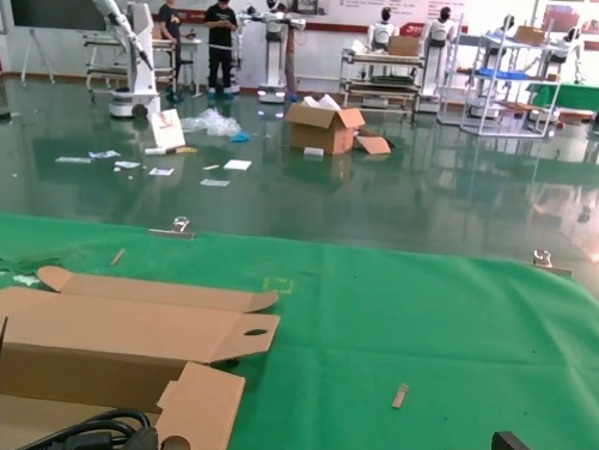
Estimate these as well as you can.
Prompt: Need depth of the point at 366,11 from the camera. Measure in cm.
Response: 586.7 centimetres

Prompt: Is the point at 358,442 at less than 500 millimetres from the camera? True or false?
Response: true

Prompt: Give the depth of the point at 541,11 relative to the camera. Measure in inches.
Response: 211.5 inches

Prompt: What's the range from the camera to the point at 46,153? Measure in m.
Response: 3.864 metres

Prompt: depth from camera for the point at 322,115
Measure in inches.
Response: 170.1 inches

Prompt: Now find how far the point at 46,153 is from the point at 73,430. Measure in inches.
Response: 160.5 inches

